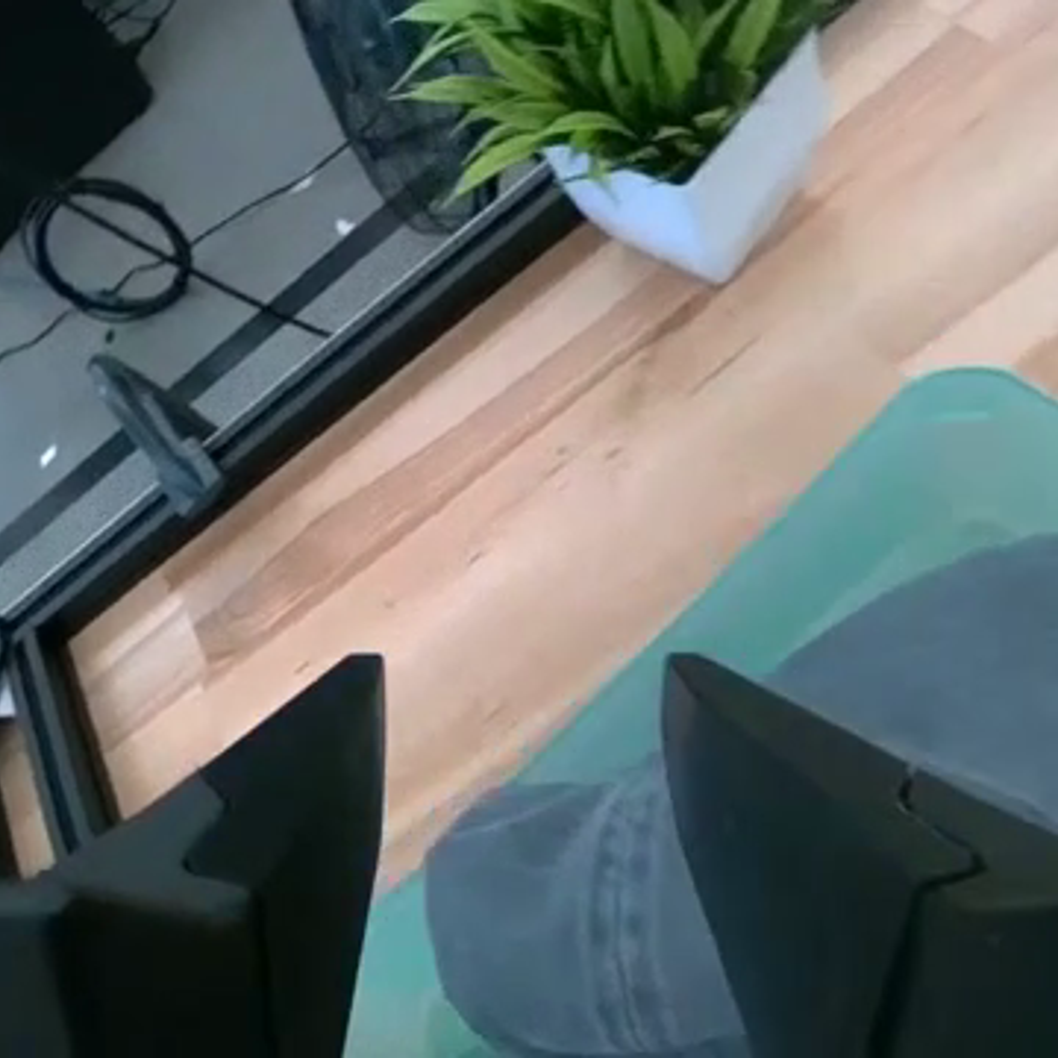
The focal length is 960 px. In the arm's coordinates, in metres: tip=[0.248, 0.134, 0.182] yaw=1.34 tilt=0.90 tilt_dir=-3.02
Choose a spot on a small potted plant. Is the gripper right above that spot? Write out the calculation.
Small potted plant: at (659, 92)
Where the gripper would land: (758, 897)
Gap right in the image ≈ 0.017 m, after correcting for the viewing angle (in raw pixels, the point is left of the landing spot)
Gap up in the image ≈ 0.202 m
Image right, in the arm's axes = (cos(yaw), sin(yaw)) = (cos(1.34), sin(1.34)) = (0.229, 0.973)
Image up, in the arm's axes = (-sin(yaw), cos(yaw)) = (-0.973, 0.229)
Move = gap right * image right + gap up * image up = 0.017 * (0.229, 0.973) + 0.202 * (-0.973, 0.229) = (-0.193, 0.063) m
Goal = tip + move = (0.248, 0.134) + (-0.193, 0.063) = (0.055, 0.197) m
Distance to move = sqrt((-0.193)^2 + 0.063^2) = 0.203 m
Lined up (within 0.02 m)? 0.203 >= 0.02, so no
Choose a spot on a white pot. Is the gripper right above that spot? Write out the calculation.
White pot: at (692, 221)
Where the gripper would land: (758, 897)
Gap right in the image ≈ 0.017 m, after correcting for the viewing angle (in raw pixels, the point is left of the landing spot)
Gap up in the image ≈ 0.195 m
Image right, in the arm's axes = (cos(yaw), sin(yaw)) = (cos(1.34), sin(1.34)) = (0.229, 0.973)
Image up, in the arm's axes = (-sin(yaw), cos(yaw)) = (-0.973, 0.229)
Move = gap right * image right + gap up * image up = 0.017 * (0.229, 0.973) + 0.195 * (-0.973, 0.229) = (-0.186, 0.061) m
Goal = tip + move = (0.248, 0.134) + (-0.186, 0.061) = (0.062, 0.195) m
Distance to move = sqrt((-0.186)^2 + 0.061^2) = 0.196 m
Lined up (within 0.02 m)? 0.196 >= 0.02, so no
